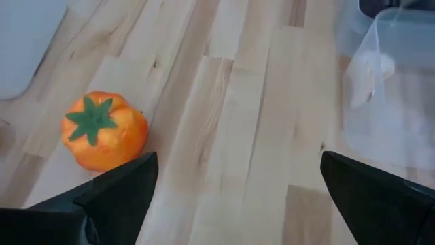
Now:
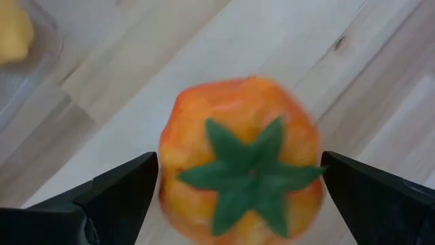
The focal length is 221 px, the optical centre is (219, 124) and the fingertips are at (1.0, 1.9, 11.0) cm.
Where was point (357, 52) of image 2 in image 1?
[165, 63]
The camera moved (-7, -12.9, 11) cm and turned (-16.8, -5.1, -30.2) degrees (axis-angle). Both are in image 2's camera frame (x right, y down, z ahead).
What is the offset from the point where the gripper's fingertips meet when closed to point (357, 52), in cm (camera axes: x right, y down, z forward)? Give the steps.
In image 1: (165, 63)
Lens distortion: small
Without the rotation = (165, 63) rotated by (16.8, 5.1, 30.2) degrees = (240, -29)
Parallax in x = 240 - 357 = -117 px
Pixels from centre = 240 - 219 = 21 px
Depth = (focal length * move right - pixels from centre * move ahead) / parallax = (221 * (-7) - 21 * 11) / (-117) = (-1547 - 231) / (-117) = -1778 / (-117) = 15.2 cm
Right of the camera = (x - centre x) * depth / focal length = (357 - 219) * 15.2 / 221 = 9.5 cm
Down from the camera = (y - centre y) * depth / focal length = (52 - 124) * 15.2 / 221 = -5.0 cm
From the fingertips = (right, down, depth) - fingertips = (9.5, -5.0, 15.2) - (1.0, 1.9, 11.0) = (8.5, -6.9, 4.2) cm
Is that point where the fingertips would close? no
